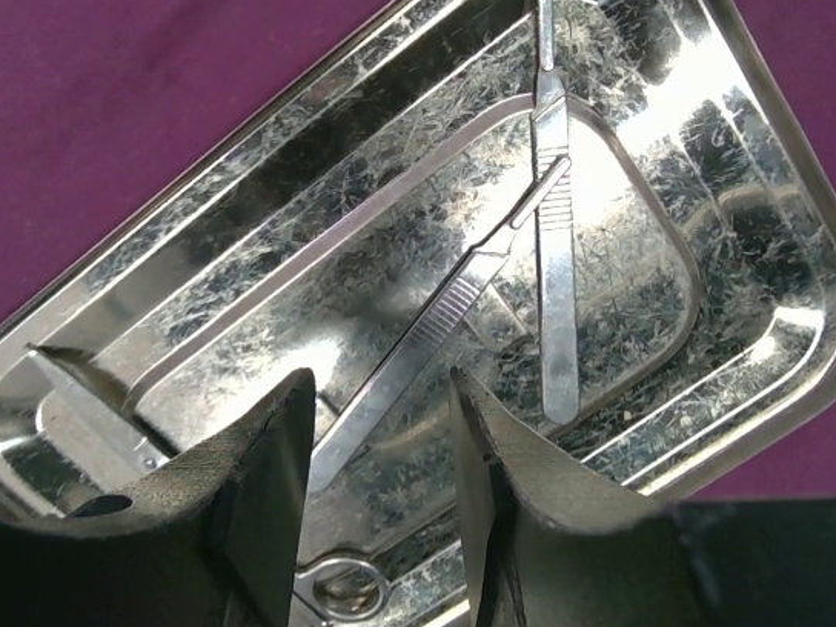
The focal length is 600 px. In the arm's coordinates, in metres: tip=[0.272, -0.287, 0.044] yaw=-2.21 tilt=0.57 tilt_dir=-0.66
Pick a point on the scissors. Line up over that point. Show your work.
Scissors: pixel (320, 613)
Where the gripper would land: (386, 334)
Offset right in the picture ≈ -0.024 m
Offset up in the picture ≈ -0.099 m
Picture right, in the arm's axes = (cos(yaw), sin(yaw)) = (cos(-2.21), sin(-2.21)) = (-0.597, -0.803)
Picture up, in the arm's axes = (-sin(yaw), cos(yaw)) = (0.803, -0.597)
Move = offset right * picture right + offset up * picture up = -0.024 * (-0.597, -0.803) + (-0.099) * (0.803, -0.597) = (-0.065, 0.078) m
Goal = tip + move = (0.272, -0.287) + (-0.065, 0.078) = (0.207, -0.209) m
Distance to move = sqrt((-0.065)^2 + 0.078^2) = 0.102 m
Lined up already (within 0.02 m)? 0.102 >= 0.02, so no
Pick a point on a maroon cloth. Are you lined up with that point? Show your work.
Maroon cloth: pixel (97, 40)
Where the gripper would land: (386, 334)
Offset right in the picture ≈ -0.072 m
Offset up in the picture ≈ 0.081 m
Picture right, in the arm's axes = (cos(yaw), sin(yaw)) = (cos(-2.21), sin(-2.21)) = (-0.597, -0.803)
Picture up, in the arm's axes = (-sin(yaw), cos(yaw)) = (0.803, -0.597)
Move = offset right * picture right + offset up * picture up = -0.072 * (-0.597, -0.803) + 0.081 * (0.803, -0.597) = (0.108, 0.009) m
Goal = tip + move = (0.272, -0.287) + (0.108, 0.009) = (0.380, -0.278) m
Distance to move = sqrt(0.108^2 + 0.009^2) = 0.108 m
Lined up (within 0.02 m)? 0.108 >= 0.02, so no
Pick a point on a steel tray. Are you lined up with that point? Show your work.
Steel tray: pixel (295, 249)
Where the gripper would land: (386, 334)
Offset right in the picture ≈ -0.025 m
Offset up in the picture ≈ 0.026 m
Picture right, in the arm's axes = (cos(yaw), sin(yaw)) = (cos(-2.21), sin(-2.21)) = (-0.597, -0.803)
Picture up, in the arm's axes = (-sin(yaw), cos(yaw)) = (0.803, -0.597)
Move = offset right * picture right + offset up * picture up = -0.025 * (-0.597, -0.803) + 0.026 * (0.803, -0.597) = (0.036, 0.005) m
Goal = tip + move = (0.272, -0.287) + (0.036, 0.005) = (0.308, -0.282) m
Distance to move = sqrt(0.036^2 + 0.005^2) = 0.036 m
Lined up (within 0.02 m)? 0.036 >= 0.02, so no
